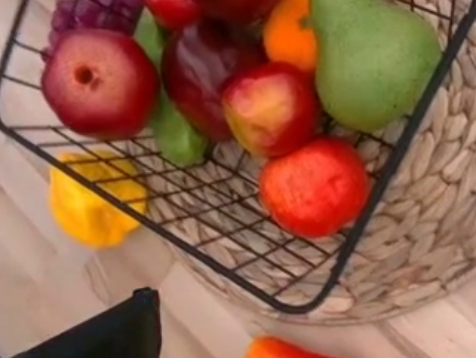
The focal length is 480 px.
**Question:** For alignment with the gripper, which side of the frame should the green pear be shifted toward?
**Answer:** left

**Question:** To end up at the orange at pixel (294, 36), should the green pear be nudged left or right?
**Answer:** left

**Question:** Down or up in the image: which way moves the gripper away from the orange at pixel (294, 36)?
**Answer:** down

